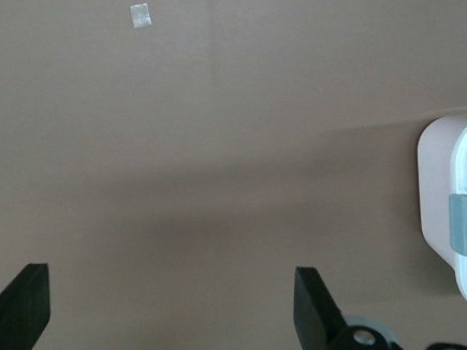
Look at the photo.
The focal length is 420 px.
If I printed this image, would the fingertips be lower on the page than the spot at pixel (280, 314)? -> no
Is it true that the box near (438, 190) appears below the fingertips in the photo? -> no
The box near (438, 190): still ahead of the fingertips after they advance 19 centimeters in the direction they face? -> yes
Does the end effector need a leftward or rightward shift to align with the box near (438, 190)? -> right
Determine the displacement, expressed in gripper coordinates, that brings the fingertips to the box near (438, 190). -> right: 29.7 centimeters; down: 5.4 centimeters; forward: 33.0 centimeters
